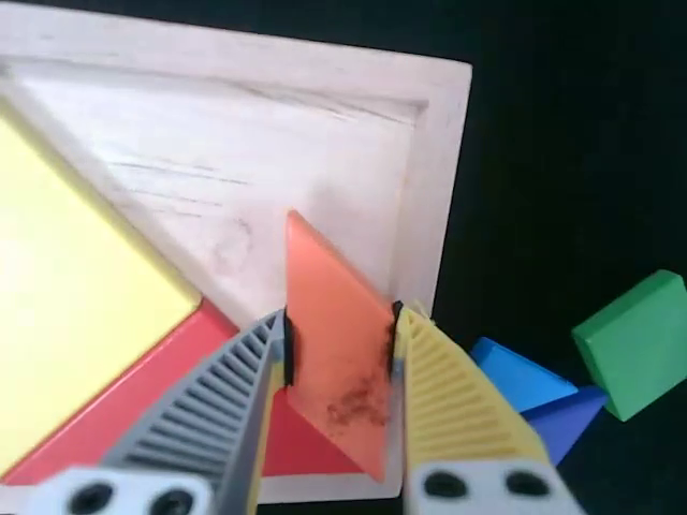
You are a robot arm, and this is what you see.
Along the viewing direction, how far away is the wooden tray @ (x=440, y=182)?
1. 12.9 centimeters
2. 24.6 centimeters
1.
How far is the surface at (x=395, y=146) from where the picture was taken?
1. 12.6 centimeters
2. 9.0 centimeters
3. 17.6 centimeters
1.
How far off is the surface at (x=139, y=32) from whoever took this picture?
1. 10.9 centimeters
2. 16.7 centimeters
1.
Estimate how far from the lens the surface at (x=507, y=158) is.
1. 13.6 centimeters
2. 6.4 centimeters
1.
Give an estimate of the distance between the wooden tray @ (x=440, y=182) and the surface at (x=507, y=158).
2.2 centimeters
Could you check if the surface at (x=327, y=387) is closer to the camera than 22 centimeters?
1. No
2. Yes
2.
